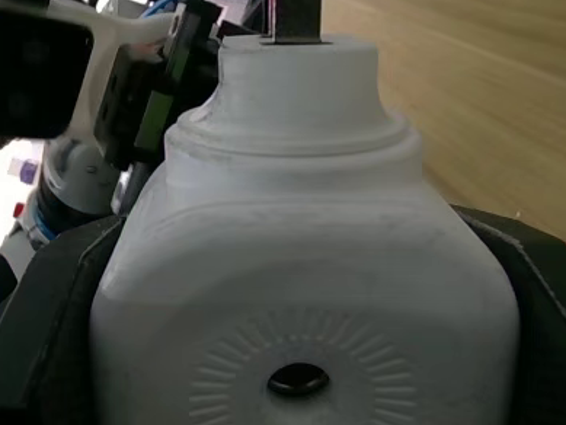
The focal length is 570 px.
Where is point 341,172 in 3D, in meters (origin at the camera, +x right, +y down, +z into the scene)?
(0.007, -0.005, 0.072)

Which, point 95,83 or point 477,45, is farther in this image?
point 477,45

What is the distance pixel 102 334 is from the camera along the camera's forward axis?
70 millimetres

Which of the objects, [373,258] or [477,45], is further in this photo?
[477,45]

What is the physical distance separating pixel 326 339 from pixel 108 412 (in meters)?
0.030

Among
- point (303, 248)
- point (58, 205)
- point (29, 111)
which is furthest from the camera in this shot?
point (58, 205)

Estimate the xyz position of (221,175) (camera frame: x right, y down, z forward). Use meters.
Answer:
(-0.008, -0.005, 0.072)

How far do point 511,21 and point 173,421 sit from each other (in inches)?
14.66

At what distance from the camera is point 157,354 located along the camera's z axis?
7.1 cm

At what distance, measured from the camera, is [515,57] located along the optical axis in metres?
0.363

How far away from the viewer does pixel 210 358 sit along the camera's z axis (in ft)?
0.236

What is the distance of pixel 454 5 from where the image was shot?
1.419ft

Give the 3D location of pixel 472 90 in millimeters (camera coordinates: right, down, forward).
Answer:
(128, -83, 391)

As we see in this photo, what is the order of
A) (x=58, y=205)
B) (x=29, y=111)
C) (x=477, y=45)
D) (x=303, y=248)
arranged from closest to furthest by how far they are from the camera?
(x=303, y=248) < (x=29, y=111) < (x=58, y=205) < (x=477, y=45)

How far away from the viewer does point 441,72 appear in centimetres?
42.5

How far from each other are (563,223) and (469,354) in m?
0.263

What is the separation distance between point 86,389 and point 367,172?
0.147 feet

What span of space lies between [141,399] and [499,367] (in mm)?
45

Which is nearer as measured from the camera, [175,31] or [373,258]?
[373,258]

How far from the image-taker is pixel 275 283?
0.069 m

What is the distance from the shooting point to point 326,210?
0.230ft

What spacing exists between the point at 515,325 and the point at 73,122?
156mm

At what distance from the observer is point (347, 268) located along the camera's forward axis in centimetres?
6.9
